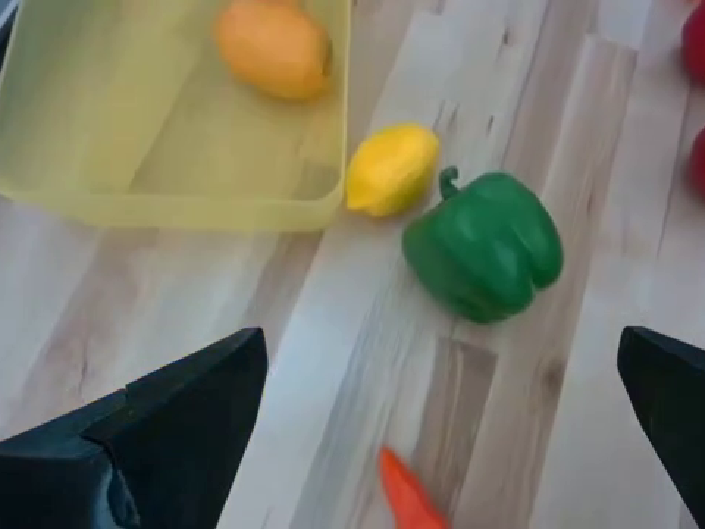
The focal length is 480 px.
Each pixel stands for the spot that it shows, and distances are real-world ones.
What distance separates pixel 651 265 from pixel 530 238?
12.5cm

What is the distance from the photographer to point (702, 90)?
1.115 ft

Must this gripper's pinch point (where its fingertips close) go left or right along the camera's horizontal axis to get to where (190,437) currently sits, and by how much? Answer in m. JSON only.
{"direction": "left", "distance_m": 0.047}

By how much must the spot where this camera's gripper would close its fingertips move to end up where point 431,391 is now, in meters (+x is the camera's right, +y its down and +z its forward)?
(0.028, 0.058, 0.181)

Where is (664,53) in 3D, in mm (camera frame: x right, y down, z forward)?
(244, -166, 349)

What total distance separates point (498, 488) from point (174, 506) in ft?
0.814

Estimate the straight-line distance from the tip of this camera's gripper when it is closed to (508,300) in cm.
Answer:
15.2

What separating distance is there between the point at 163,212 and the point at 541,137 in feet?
0.839

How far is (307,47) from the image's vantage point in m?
0.300

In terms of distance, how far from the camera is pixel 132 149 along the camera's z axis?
335mm

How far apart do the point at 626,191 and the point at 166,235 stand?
1.032 ft

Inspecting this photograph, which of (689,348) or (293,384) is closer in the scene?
(689,348)

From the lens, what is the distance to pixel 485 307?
10.04 inches

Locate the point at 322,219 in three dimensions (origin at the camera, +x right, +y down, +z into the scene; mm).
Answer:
(-17, -27, 291)

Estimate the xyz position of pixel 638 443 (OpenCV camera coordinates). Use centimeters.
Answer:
(17.7, 11.1, 27.6)

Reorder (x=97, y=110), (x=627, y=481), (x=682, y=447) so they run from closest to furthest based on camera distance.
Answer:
(x=682, y=447)
(x=627, y=481)
(x=97, y=110)

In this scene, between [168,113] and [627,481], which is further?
[168,113]

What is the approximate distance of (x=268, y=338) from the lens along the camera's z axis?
300 mm

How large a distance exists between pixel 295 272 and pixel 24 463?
0.260 m

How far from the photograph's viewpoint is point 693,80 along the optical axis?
342mm

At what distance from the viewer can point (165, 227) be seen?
1.042 ft

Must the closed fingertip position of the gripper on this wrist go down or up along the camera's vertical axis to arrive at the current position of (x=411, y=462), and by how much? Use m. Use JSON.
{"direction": "down", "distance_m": 0.097}

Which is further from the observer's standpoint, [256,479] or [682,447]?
[256,479]

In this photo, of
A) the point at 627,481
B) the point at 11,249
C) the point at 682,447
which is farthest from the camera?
the point at 11,249

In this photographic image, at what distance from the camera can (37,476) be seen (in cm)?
5.2

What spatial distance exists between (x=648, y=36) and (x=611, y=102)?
7.3cm

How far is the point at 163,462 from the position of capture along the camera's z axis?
0.072 m
